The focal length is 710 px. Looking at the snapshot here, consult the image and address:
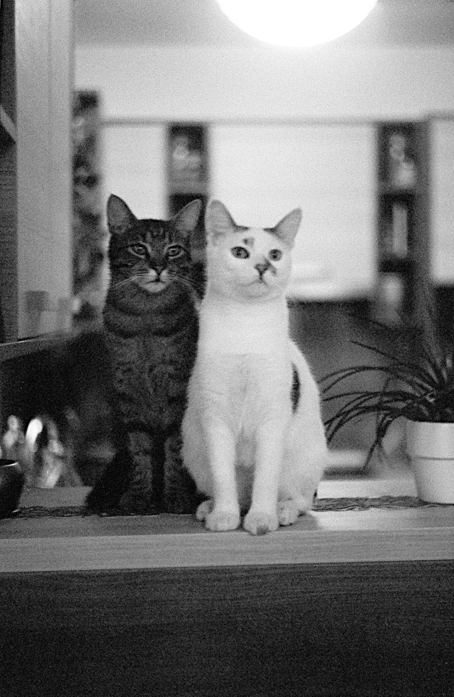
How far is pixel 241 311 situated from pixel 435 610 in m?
0.50

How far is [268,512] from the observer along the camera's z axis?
955mm

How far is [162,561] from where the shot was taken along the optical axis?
969 mm

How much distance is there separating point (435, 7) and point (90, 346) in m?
2.35

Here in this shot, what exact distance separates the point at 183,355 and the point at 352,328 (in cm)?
294

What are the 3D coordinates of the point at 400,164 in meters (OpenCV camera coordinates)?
(0.91, -0.96, 3.73)

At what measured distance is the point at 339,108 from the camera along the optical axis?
3926mm

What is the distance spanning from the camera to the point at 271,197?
146 inches

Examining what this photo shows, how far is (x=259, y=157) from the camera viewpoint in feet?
12.1

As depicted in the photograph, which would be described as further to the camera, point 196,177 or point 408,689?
point 196,177

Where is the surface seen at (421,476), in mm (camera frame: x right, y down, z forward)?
(307, 202, 1124)

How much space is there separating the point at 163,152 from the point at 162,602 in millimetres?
3009

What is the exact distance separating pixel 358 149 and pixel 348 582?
3061mm

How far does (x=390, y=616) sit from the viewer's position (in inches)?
39.4

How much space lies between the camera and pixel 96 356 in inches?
103

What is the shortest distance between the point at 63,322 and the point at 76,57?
272 centimetres

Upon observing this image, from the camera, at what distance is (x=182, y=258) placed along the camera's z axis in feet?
3.56

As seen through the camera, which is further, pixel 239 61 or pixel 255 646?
pixel 239 61

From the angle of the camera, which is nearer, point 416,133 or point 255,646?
point 255,646

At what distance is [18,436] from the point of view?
1611mm

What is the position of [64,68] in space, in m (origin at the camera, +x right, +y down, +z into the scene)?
(-0.37, -0.64, 1.64)
